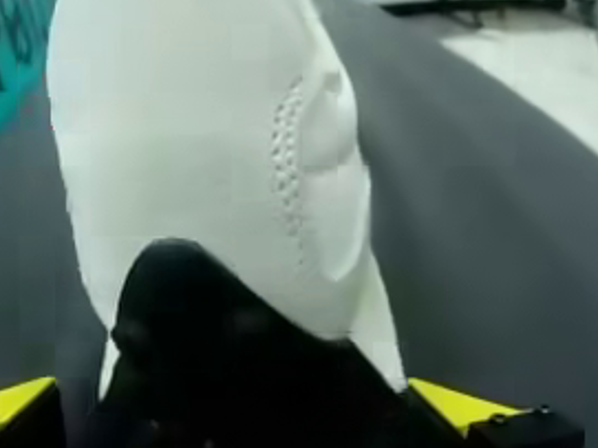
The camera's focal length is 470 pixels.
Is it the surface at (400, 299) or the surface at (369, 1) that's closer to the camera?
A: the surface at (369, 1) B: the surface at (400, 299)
B
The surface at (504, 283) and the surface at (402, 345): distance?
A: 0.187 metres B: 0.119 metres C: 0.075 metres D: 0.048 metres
D
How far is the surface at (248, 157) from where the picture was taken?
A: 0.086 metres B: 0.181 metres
A
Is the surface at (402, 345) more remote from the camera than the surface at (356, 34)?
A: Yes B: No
B
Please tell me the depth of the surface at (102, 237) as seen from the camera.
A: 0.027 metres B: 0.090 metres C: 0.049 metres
B
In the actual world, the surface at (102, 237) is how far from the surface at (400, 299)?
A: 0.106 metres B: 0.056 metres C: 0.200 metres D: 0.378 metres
A
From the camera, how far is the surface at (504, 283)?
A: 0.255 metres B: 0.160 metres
B
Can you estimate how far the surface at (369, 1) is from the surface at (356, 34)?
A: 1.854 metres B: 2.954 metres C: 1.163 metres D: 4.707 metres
B
